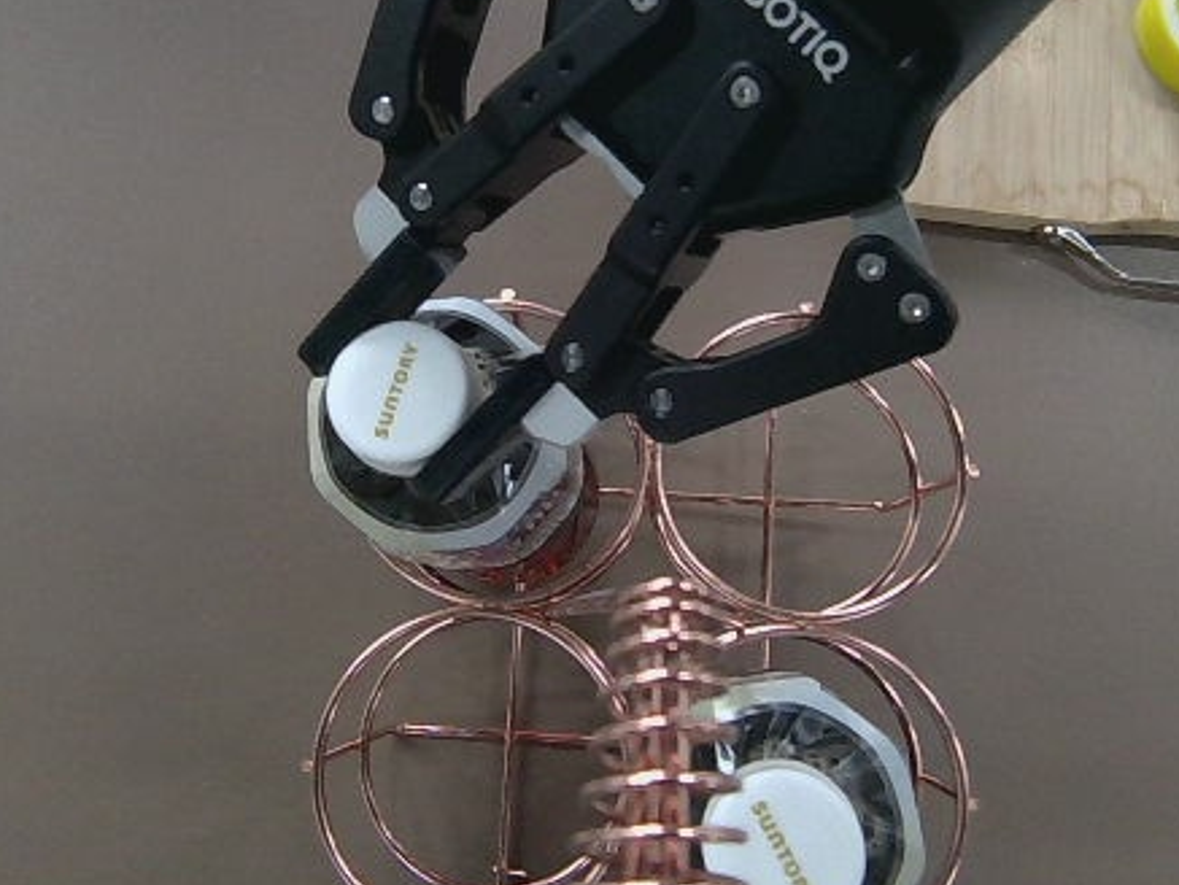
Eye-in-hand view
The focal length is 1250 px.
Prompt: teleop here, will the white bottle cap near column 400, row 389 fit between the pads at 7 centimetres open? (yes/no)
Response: Yes

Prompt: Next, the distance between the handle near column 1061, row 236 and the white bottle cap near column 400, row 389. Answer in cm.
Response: 33 centimetres

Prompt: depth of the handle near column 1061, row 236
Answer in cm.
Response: 49 centimetres

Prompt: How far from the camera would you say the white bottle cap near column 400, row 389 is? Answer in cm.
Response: 26 centimetres

